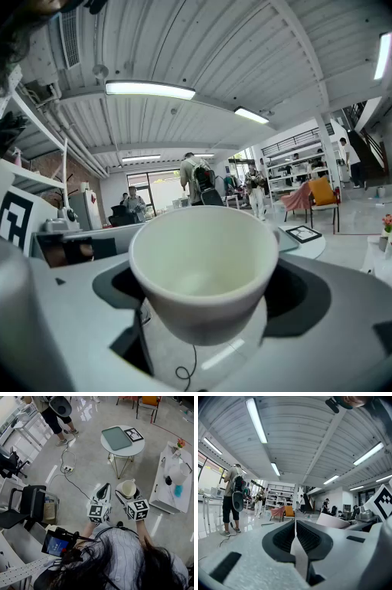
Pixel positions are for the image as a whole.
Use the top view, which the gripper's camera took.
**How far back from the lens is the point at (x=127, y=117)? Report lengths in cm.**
Close to 192.5 centimeters.

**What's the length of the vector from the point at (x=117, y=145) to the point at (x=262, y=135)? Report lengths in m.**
Approximately 4.874 meters.

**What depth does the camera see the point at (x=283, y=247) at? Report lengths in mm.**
Around 501 millimeters.

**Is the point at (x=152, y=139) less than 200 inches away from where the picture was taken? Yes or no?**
Yes.

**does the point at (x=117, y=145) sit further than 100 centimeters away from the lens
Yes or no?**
Yes.

